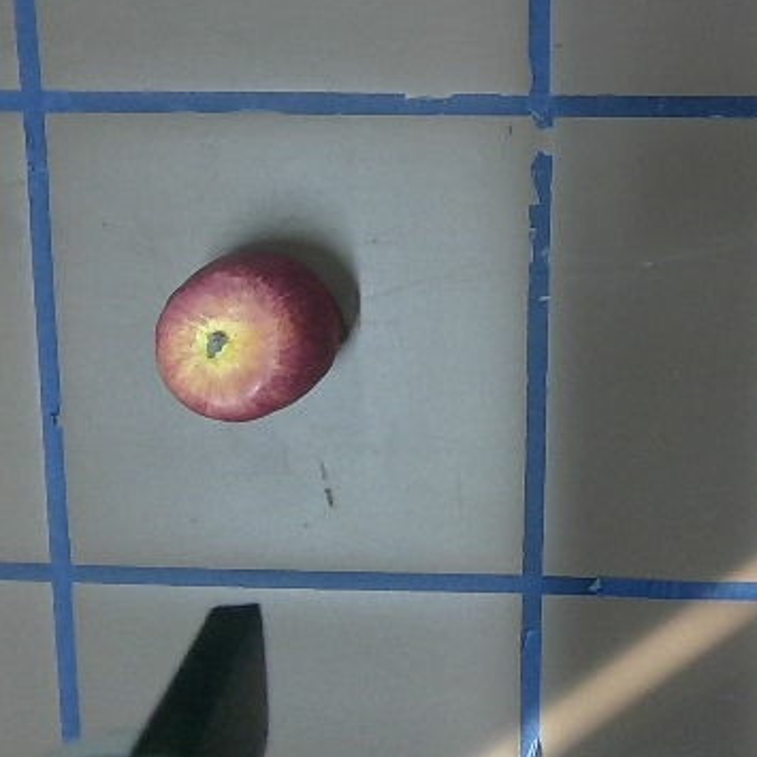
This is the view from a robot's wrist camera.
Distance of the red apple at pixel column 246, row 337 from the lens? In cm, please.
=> 42.2
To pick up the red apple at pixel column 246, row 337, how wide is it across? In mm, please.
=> 81
